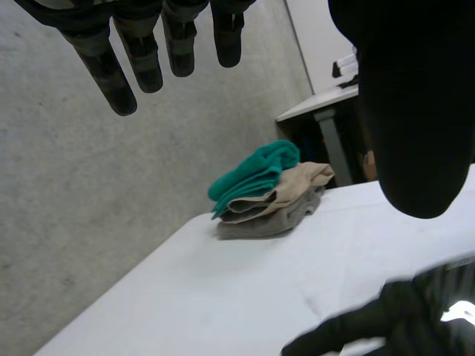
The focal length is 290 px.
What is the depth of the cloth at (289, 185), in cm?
66.4
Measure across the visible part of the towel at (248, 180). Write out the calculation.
Physical size ≈ 23.9 cm
Opposite edges: (213, 208), (294, 146)
Apparent size = √((294 − 213)² + (208 − 146)²) = 102 px
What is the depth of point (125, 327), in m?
0.498
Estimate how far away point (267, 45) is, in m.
1.915
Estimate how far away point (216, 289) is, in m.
0.505
